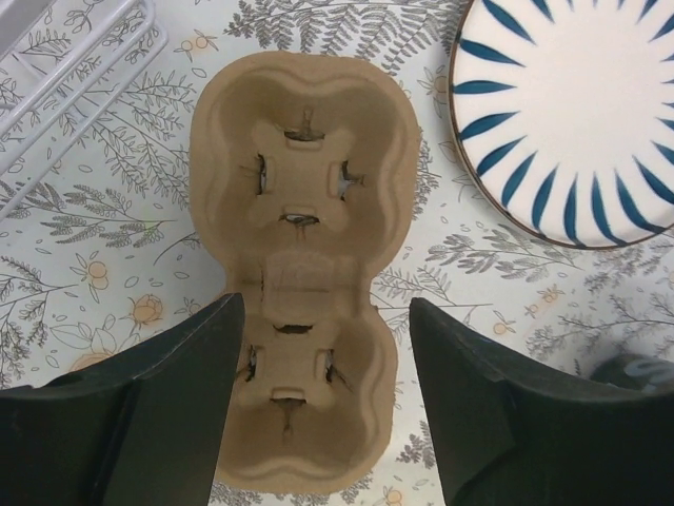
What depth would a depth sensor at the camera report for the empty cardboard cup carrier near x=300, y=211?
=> Looks like 9.2 inches.
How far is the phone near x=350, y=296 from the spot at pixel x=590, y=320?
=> I'd need a view that shows the phone, and this one doesn't.
